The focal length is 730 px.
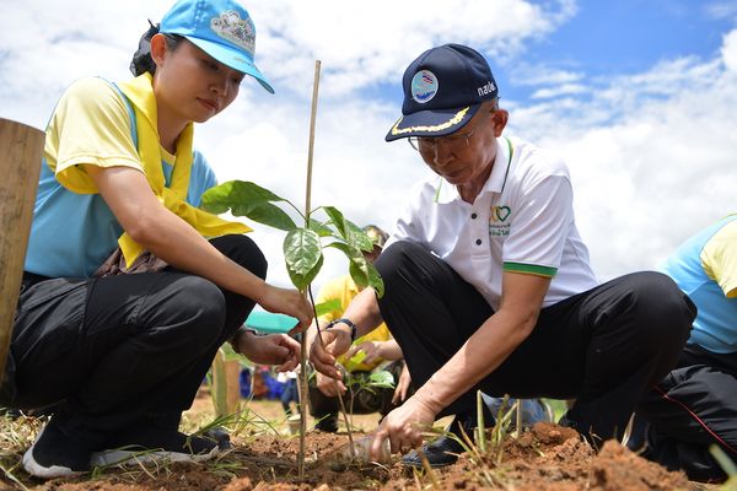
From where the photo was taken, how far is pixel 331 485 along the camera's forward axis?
1.84 metres

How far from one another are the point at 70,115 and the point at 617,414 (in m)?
1.76

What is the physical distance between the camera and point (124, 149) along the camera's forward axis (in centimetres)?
200

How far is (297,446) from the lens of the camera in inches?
105

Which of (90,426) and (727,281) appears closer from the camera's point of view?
(90,426)

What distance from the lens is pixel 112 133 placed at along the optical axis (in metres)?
2.01

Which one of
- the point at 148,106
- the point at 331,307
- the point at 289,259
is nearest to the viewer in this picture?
the point at 289,259

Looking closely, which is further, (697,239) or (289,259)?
(697,239)

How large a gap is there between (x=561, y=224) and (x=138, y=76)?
4.64 ft

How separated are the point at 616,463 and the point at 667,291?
0.93 m

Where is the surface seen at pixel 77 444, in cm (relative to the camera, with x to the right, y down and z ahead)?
(-79, 55, 201)

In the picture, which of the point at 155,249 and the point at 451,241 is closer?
the point at 155,249

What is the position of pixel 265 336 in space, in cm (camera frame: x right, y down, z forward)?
(-34, 31, 246)

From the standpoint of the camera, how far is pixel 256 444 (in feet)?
8.78

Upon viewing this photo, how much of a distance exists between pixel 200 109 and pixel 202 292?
60 centimetres

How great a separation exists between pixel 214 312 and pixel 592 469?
3.47 feet

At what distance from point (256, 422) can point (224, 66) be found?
4.56 feet

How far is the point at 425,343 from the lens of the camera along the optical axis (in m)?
2.47

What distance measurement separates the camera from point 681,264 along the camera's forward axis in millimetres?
2812

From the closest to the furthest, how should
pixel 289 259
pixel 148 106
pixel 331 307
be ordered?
pixel 289 259
pixel 148 106
pixel 331 307

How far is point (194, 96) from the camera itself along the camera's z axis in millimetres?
2193

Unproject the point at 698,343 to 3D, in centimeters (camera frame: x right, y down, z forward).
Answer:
(123, 36, 273)

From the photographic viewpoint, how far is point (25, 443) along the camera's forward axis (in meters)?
2.39
